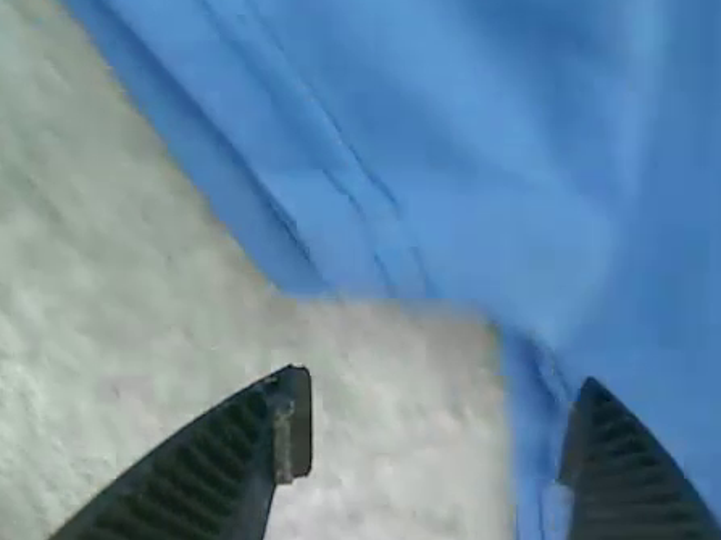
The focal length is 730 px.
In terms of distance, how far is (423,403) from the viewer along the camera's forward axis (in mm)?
179

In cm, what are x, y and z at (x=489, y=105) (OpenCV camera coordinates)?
(2.4, -3.1, 13.5)

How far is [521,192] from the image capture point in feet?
0.47

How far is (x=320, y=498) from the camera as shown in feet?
0.66

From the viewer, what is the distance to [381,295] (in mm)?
161

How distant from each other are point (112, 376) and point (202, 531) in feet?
0.33

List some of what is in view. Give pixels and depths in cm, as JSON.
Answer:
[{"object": "bare tabletop", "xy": [26, 208], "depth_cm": 15.7}, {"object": "blue shirt", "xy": [558, 126], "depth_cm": 13.6}]

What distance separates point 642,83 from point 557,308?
0.05 m

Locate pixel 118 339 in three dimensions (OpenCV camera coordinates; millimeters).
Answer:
(-58, 17, 176)

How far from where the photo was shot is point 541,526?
0.20m

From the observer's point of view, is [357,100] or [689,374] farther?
[689,374]

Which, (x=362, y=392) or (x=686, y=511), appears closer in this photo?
(x=686, y=511)

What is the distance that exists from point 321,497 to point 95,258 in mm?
90

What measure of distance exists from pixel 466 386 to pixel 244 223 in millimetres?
66

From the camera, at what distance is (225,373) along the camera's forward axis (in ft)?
0.59

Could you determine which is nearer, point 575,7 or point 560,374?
point 575,7

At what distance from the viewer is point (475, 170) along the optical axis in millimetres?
142

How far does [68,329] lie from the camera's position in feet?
0.57
